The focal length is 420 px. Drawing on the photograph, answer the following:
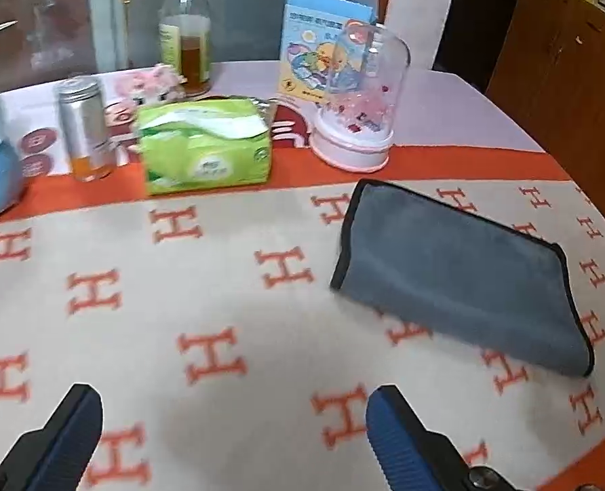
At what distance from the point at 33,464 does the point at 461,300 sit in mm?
381

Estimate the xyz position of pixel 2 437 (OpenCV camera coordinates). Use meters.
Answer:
(-0.218, 0.142, 0.226)

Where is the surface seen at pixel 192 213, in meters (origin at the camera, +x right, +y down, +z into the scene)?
(-0.111, -0.033, 0.417)

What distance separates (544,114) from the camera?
189.1cm

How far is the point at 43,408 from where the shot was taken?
25.2cm

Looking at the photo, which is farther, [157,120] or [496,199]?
[496,199]

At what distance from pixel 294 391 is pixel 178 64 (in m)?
0.47

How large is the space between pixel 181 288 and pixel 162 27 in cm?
39.6

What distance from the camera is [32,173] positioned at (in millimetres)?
423

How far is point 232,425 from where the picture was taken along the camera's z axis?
0.920 ft

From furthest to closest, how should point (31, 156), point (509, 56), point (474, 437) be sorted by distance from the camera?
point (509, 56)
point (31, 156)
point (474, 437)

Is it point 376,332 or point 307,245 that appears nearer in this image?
point 376,332

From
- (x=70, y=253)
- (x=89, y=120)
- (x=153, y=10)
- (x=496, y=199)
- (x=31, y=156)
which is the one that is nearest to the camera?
(x=70, y=253)

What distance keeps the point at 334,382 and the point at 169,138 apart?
0.914 feet

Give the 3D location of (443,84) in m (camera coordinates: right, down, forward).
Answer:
(0.312, -0.345, 0.820)

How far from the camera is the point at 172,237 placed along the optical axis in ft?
1.28

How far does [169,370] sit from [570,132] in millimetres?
2206

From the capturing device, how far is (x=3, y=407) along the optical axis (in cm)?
24.2

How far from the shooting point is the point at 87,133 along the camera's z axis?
0.39 metres

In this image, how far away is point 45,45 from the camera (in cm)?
59.2

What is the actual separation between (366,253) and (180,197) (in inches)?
7.96

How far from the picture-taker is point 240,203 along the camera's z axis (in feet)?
1.45

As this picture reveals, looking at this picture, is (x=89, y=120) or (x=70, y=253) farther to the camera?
(x=89, y=120)
